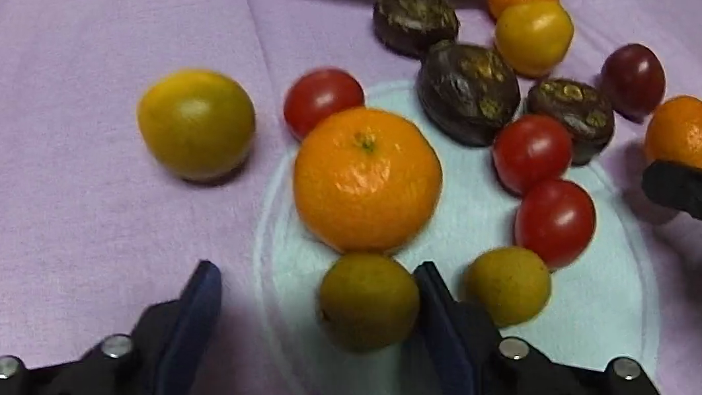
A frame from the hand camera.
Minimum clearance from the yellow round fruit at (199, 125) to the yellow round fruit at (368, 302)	0.05m
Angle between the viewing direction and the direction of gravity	30 deg
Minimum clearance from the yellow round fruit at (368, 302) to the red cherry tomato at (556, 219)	0.04m
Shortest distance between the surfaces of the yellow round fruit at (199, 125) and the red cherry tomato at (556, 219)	0.09m
